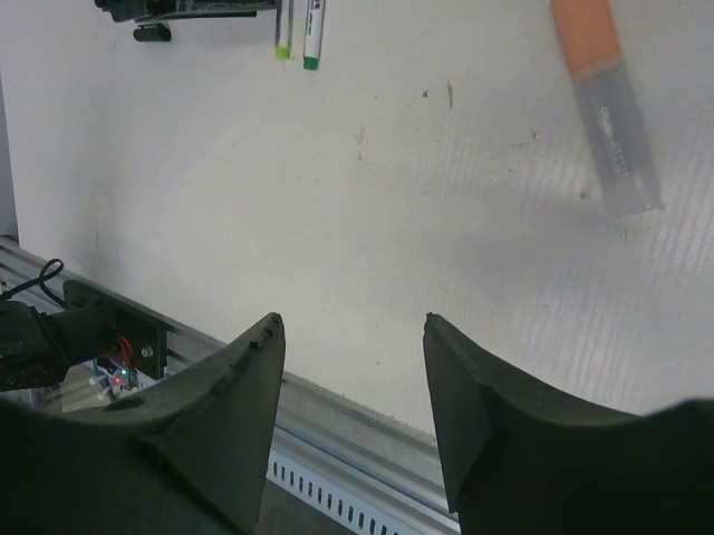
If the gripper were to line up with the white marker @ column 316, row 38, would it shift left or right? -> left
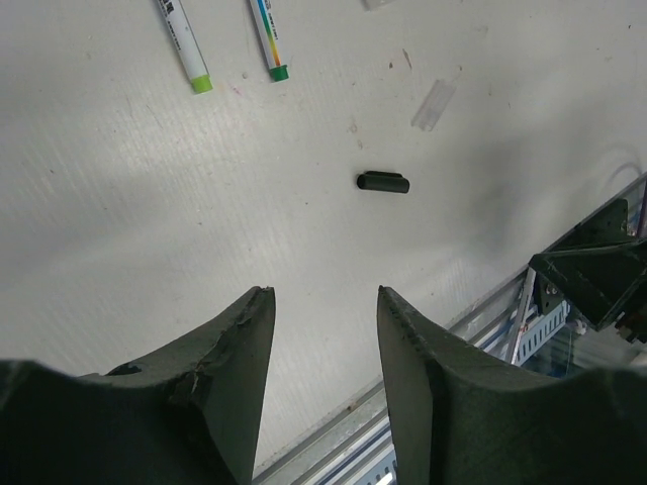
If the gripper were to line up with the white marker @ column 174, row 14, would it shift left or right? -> left
